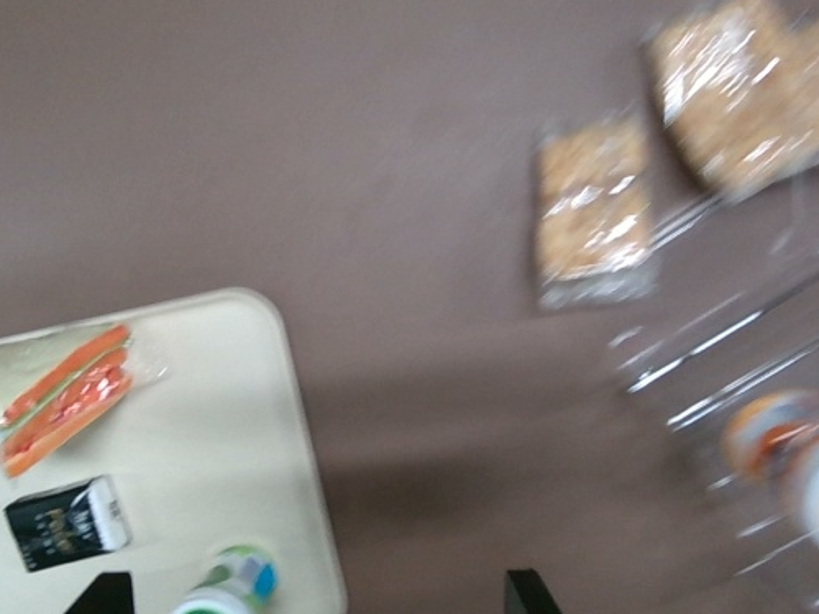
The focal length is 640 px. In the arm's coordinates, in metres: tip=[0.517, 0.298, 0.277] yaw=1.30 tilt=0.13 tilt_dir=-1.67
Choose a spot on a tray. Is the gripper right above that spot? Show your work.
Tray: at (205, 453)
Going straight down, the gripper lands at: (404, 374)
Offset right in the image ≈ -0.146 m
Offset up in the image ≈ -0.058 m
Image right, in the arm's axes = (cos(yaw), sin(yaw)) = (cos(1.30), sin(1.30)) = (0.267, 0.964)
Image up, in the arm's axes = (-sin(yaw), cos(yaw)) = (-0.964, 0.267)
Move = offset right × image right + offset up × image up = -0.146 × (0.267, 0.964) + (-0.058) × (-0.964, 0.267) = (0.017, -0.156) m
Goal = tip + move = (0.517, 0.298) + (0.017, -0.156) = (0.534, 0.142) m
Length of the move = √(0.017² + (-0.156)²) = 0.157 m
Lined up (within 0.02 m)? 0.157 ≥ 0.02, so no
